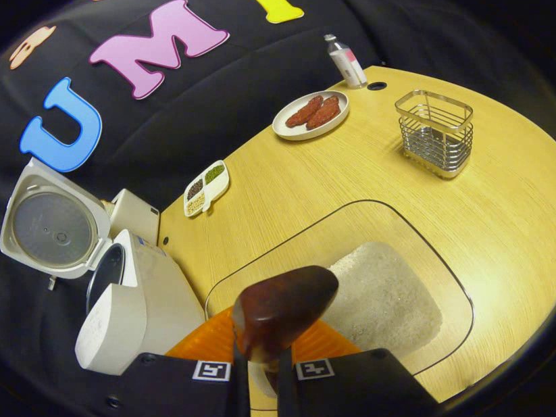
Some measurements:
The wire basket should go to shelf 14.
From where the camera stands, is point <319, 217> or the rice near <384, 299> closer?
the rice near <384, 299>
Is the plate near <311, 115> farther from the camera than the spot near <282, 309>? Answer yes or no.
yes
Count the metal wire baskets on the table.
One
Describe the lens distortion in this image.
Strong fisheye curvature
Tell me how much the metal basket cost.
I can't tell the basket's price from a photo.
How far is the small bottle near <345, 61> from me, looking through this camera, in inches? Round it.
16 inches
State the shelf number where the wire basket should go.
Shelf 14
